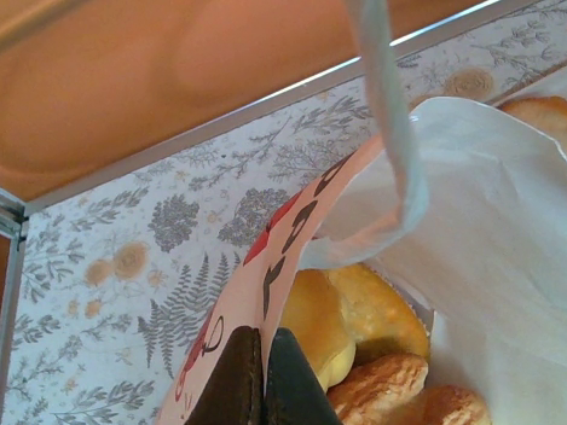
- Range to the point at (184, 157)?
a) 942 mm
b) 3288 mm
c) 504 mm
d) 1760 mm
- c
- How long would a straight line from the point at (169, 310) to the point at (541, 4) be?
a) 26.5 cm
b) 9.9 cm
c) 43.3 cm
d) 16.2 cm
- c
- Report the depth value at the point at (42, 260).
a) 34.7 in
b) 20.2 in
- b
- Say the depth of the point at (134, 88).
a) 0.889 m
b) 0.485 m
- b
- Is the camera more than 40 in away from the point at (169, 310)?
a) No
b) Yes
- a
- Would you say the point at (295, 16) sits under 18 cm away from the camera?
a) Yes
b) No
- b
